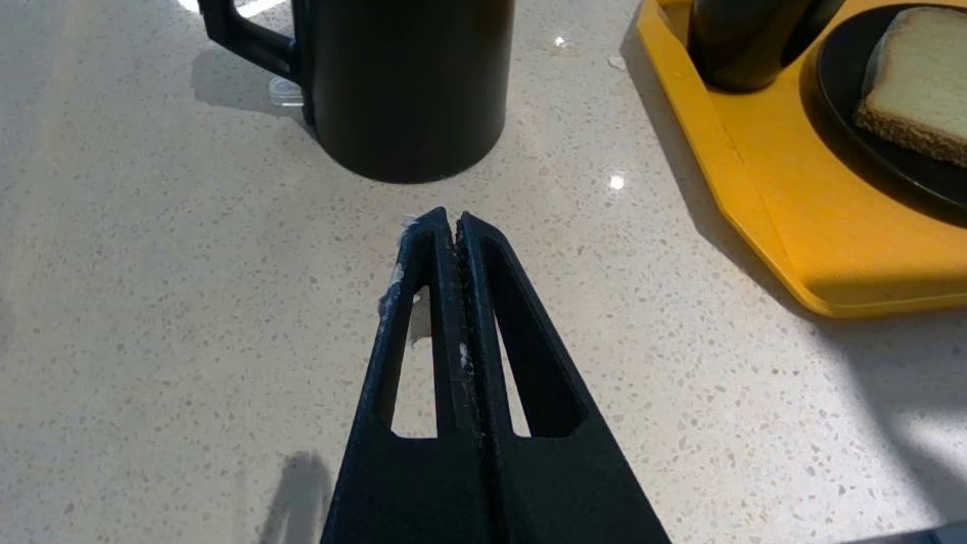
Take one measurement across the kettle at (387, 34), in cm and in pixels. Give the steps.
Real size: about 17.7 cm
Edge pixels: (208, 34), (511, 34)
Size in pixels = 511 - 208 = 303 px
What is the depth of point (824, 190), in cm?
41.6
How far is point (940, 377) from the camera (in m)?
0.35
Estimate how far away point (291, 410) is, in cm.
34.3
